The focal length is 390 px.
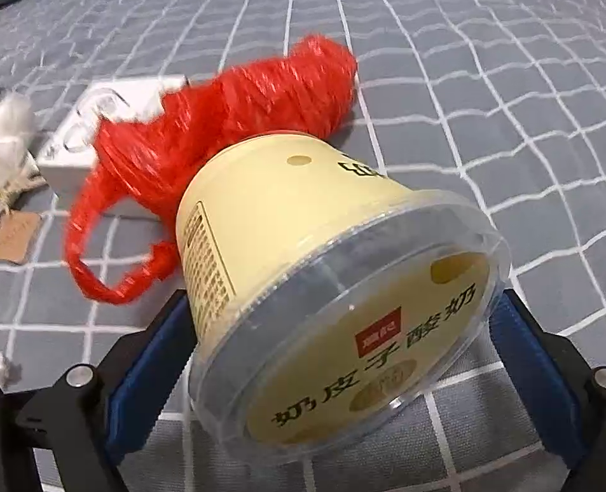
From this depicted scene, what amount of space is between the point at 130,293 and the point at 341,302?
84 millimetres

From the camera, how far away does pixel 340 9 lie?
321 mm

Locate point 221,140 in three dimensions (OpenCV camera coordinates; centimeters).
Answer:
(-3.1, -3.9, 14.1)

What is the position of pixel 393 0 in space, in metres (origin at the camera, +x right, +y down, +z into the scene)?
(0.086, -0.244, 0.328)

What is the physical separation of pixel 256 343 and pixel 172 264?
0.075 m

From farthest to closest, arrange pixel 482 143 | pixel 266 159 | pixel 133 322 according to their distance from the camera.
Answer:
pixel 482 143, pixel 133 322, pixel 266 159

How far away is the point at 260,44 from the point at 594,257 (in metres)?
0.279

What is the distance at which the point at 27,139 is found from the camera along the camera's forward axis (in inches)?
8.58

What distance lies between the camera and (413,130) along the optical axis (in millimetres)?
213

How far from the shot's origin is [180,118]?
13.3 centimetres

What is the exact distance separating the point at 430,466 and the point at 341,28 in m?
0.312

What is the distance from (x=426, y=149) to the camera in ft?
0.671

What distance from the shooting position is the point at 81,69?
30.2 cm

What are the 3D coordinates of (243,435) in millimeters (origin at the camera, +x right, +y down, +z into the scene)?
(-15, 46, 87)

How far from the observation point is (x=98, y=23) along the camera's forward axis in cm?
38.1

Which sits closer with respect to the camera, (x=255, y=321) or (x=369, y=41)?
(x=255, y=321)

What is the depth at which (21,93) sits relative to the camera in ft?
0.971

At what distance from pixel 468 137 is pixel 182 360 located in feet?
0.629

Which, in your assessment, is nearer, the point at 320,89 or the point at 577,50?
the point at 320,89

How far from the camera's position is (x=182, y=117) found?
13.3cm

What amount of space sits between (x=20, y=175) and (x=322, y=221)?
0.227m

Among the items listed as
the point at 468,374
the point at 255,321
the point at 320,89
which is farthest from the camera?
the point at 320,89
